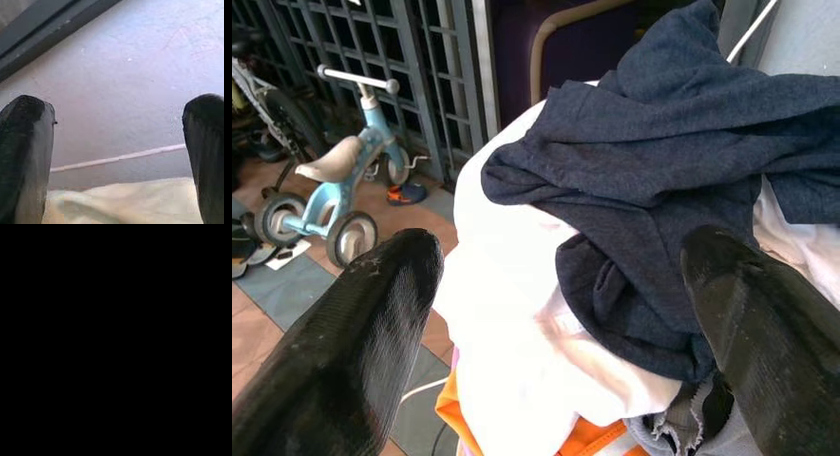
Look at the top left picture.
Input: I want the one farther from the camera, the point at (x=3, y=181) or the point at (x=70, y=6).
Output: the point at (x=70, y=6)
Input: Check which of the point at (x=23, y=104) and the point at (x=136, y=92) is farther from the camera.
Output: the point at (x=136, y=92)
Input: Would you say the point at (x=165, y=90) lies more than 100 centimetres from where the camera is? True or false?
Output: false
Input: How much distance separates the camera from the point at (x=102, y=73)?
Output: 62.1 centimetres
